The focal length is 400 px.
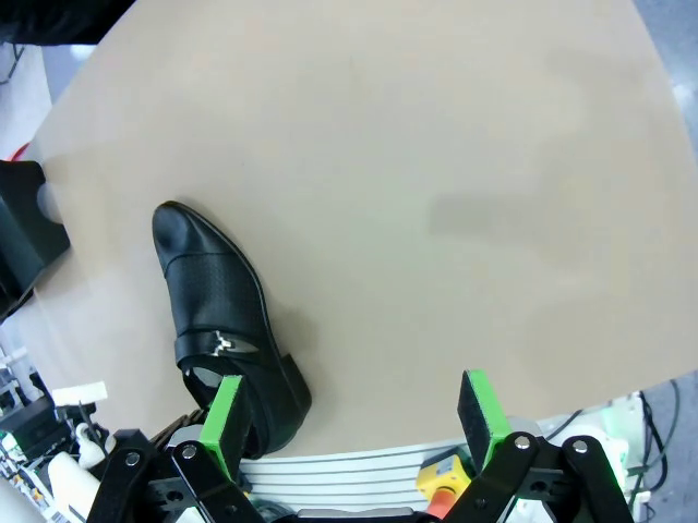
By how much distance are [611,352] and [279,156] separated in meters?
0.349

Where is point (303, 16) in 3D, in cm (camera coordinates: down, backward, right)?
(-22.0, -29.4, -4.0)

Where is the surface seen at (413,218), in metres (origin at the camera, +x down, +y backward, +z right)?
(-0.043, -0.321, 0.053)

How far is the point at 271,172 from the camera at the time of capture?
1.156 feet

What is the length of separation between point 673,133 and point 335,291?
13.04 inches

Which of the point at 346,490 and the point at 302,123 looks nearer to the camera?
the point at 302,123

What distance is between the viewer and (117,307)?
1.647 ft

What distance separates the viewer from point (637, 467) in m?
0.400

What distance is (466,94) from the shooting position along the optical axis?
0.275m

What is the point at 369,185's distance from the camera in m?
0.326

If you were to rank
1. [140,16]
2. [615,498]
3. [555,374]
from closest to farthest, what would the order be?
[615,498]
[555,374]
[140,16]

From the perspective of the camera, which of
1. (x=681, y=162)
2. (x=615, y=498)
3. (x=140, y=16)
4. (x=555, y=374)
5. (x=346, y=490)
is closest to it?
(x=615, y=498)

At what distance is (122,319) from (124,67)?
1.134 feet

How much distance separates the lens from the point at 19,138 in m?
1.876

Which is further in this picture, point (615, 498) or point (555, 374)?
point (555, 374)

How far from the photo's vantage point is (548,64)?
0.804 feet

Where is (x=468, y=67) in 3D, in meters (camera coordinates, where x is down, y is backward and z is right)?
(-0.156, -0.267, 0.091)

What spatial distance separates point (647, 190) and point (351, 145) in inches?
9.77

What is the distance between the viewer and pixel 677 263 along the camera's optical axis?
0.821 ft

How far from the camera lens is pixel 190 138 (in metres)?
0.371

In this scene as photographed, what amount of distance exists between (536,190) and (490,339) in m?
0.135

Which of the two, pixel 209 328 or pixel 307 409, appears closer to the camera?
pixel 209 328

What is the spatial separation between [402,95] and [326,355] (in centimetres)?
25.7
